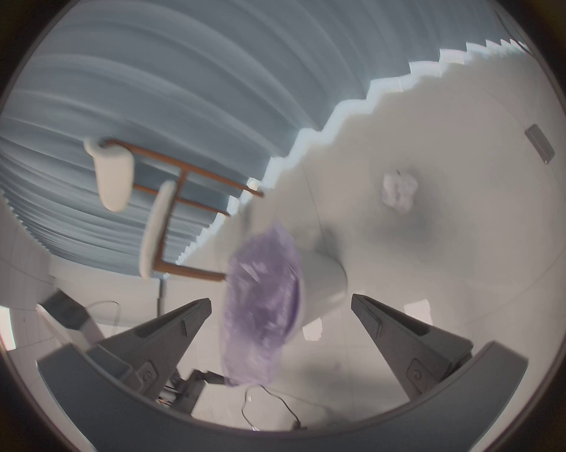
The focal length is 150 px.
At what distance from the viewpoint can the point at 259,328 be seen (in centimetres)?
24.1

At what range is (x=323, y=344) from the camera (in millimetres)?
370

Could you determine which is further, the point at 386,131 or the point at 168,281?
the point at 168,281

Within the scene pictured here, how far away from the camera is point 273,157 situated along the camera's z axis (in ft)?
2.295

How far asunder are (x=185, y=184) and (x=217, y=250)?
0.468 metres

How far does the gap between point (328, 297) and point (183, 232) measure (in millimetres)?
1237

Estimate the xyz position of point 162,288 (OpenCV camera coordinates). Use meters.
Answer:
(-2.640, 1.381, 2.685)

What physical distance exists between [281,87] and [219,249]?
3.075 feet

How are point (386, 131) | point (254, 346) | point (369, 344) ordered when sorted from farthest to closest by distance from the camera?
1. point (386, 131)
2. point (369, 344)
3. point (254, 346)

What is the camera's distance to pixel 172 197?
45.5 cm

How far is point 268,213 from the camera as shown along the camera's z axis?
70.4cm

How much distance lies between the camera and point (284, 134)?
587 millimetres

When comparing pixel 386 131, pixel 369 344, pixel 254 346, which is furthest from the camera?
pixel 386 131

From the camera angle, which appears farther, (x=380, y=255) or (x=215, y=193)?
(x=215, y=193)

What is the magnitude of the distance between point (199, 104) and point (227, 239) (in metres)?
0.731

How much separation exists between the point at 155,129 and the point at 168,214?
0.318 metres

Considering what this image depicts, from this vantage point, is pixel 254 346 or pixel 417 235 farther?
pixel 417 235

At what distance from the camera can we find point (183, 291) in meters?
1.451

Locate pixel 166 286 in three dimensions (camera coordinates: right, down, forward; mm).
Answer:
(-2199, 1140, 2342)

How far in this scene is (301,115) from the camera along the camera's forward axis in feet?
1.620

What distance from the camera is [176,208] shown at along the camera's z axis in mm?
845

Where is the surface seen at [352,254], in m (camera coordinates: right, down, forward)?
(0.194, 0.080, 0.401)

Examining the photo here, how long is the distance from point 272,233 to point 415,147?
463mm
